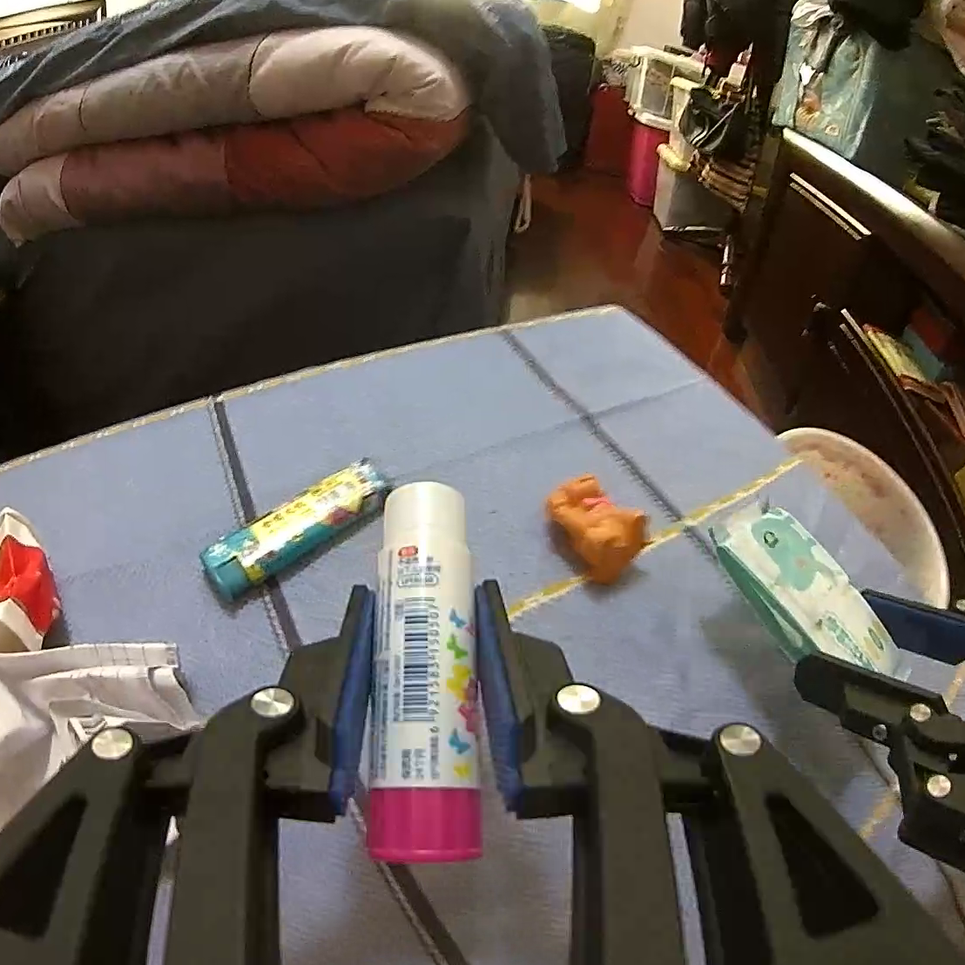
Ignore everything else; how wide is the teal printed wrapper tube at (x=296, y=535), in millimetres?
23
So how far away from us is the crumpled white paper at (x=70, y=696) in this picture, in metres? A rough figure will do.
0.12
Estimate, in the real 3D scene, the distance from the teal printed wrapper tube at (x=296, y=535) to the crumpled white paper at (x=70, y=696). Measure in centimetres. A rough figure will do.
10
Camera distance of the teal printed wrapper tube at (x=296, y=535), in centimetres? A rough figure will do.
19
